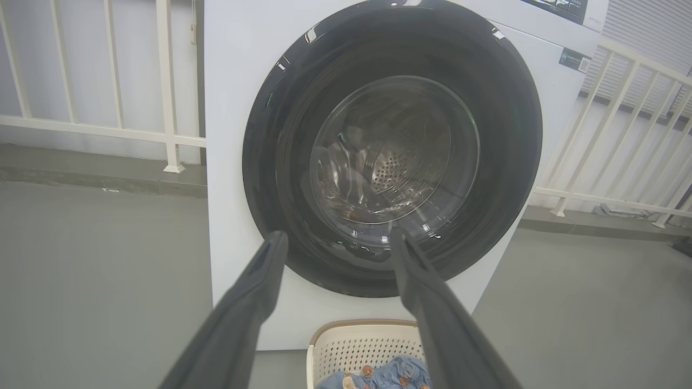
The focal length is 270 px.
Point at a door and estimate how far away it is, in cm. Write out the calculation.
Pixel: (503, 162)
Edge pixels: (243, 148), (540, 148)
Apparent span = 540 − 243 = 297 px
Actual span ≈ 45.5 cm
Distance = focal length × actual span / apparent span = 270 × 45.5 / 297 = 41.4 cm
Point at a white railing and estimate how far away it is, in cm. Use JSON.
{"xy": [108, 130], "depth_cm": 103.5}
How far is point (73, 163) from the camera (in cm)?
108.0
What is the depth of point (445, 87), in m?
0.40
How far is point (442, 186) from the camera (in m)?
0.50
